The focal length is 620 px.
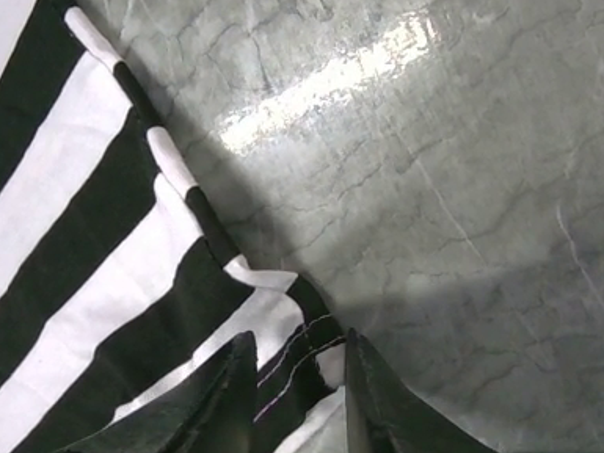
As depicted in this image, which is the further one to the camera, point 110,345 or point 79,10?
point 110,345

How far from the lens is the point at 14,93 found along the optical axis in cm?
17.6

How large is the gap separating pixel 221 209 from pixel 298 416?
2.26 inches

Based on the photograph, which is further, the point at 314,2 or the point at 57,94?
the point at 57,94

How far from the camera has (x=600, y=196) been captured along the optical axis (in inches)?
4.60

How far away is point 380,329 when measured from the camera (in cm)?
14.5

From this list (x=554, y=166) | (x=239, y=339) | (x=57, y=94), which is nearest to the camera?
(x=554, y=166)

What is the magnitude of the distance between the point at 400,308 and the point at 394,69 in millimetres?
53

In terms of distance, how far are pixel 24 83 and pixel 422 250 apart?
117 millimetres

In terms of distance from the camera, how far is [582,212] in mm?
119

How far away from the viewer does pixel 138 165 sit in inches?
6.35

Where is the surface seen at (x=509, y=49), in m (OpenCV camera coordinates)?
(0.039, -0.033, 0.118)

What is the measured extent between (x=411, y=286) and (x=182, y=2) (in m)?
0.084

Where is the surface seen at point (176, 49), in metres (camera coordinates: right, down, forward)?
(-0.030, -0.042, 0.152)

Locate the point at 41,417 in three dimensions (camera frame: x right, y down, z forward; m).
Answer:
(-0.090, 0.066, 0.211)

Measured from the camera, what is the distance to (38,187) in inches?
7.18

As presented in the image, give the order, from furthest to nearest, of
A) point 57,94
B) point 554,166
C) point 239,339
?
point 57,94
point 239,339
point 554,166

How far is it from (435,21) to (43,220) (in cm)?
12.6

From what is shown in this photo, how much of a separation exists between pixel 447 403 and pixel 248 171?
0.073 meters

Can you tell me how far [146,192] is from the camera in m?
0.163

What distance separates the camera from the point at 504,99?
0.121m

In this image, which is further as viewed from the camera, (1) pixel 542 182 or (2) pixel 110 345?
(2) pixel 110 345

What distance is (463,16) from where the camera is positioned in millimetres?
121
